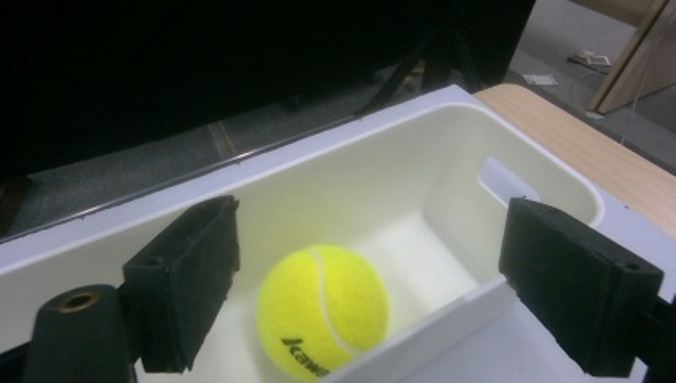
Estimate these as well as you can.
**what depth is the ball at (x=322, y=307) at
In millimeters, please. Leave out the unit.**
153

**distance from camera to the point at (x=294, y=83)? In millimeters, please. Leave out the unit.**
1216

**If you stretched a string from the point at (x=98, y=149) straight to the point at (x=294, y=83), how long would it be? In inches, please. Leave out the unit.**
25.8

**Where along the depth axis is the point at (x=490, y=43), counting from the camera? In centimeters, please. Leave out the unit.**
121.8

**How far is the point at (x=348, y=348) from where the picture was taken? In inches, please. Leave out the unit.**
5.9

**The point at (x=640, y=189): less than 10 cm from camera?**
No.

